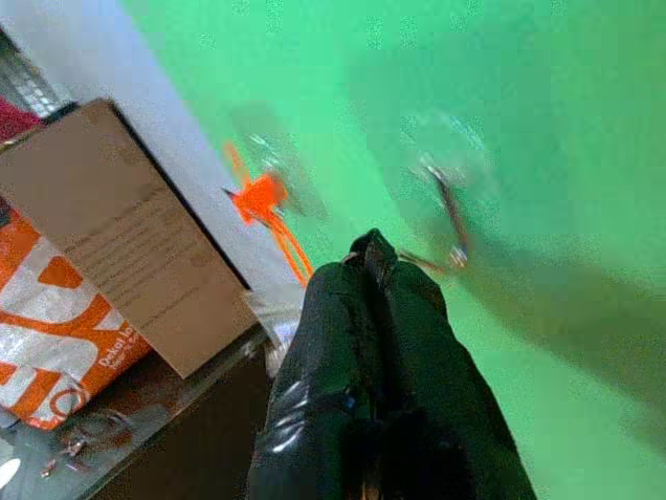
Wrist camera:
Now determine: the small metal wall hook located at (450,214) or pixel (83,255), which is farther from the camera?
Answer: pixel (83,255)
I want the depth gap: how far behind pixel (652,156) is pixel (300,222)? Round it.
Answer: approx. 6 inches
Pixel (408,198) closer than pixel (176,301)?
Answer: yes
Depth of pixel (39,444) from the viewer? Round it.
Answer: approx. 28 inches
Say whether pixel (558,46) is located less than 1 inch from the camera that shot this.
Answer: no
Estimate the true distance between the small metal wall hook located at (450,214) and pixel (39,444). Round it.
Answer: approx. 35 inches
